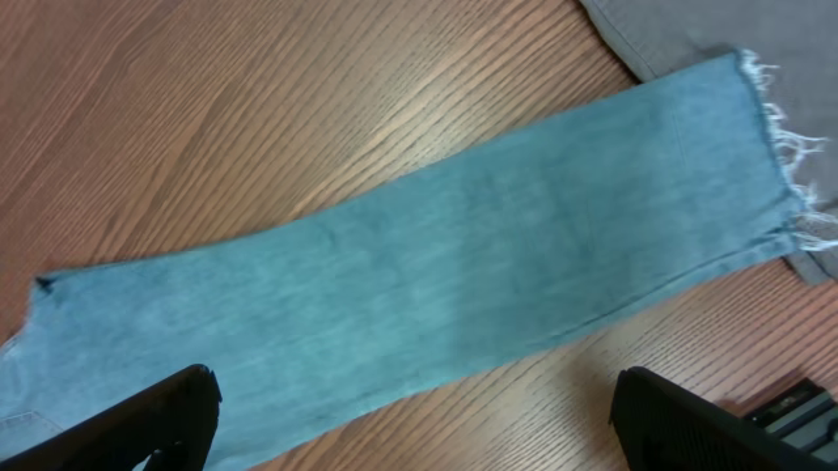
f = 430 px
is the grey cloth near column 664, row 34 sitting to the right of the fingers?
yep

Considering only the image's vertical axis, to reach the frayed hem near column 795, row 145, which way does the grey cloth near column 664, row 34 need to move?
down

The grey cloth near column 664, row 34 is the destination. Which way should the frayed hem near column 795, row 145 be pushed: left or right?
left

